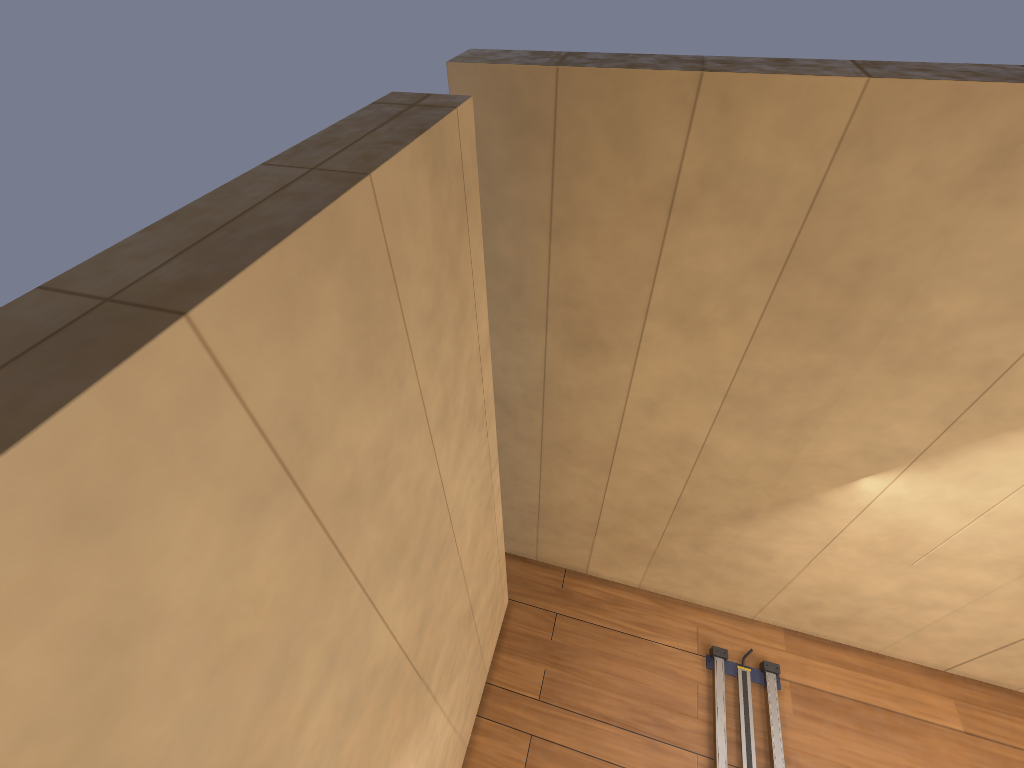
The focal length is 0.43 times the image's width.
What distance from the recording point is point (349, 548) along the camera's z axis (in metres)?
0.643

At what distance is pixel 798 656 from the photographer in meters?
2.186

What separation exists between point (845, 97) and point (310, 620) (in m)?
1.215

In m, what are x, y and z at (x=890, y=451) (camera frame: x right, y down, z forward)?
(1.116, 0.199, 1.344)

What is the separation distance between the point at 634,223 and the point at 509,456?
3.659ft

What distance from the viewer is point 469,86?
987 millimetres

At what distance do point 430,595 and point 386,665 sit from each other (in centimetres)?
20.0

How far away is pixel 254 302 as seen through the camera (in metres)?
0.399

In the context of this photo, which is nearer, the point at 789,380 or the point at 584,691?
the point at 789,380

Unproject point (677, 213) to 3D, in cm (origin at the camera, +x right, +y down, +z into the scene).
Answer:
(38.1, -39.2, 104.8)

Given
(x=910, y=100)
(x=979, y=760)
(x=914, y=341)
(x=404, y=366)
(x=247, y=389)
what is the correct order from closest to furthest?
(x=247, y=389)
(x=404, y=366)
(x=910, y=100)
(x=914, y=341)
(x=979, y=760)

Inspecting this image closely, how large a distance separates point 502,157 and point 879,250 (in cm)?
85.6

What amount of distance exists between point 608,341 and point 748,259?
1.392 feet

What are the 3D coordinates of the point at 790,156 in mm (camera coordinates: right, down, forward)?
(557, -455, 912)

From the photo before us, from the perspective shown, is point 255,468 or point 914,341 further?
point 914,341

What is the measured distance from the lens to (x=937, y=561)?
1618 mm

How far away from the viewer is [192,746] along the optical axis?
424 mm

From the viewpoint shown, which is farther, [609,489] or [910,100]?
[609,489]

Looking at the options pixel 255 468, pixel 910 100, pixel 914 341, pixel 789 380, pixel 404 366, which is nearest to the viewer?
pixel 255 468

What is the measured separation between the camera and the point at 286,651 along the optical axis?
1.777 ft

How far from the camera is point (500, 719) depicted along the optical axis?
80.16 inches

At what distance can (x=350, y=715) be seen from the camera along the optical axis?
0.750m

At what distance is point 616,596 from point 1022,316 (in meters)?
1.973
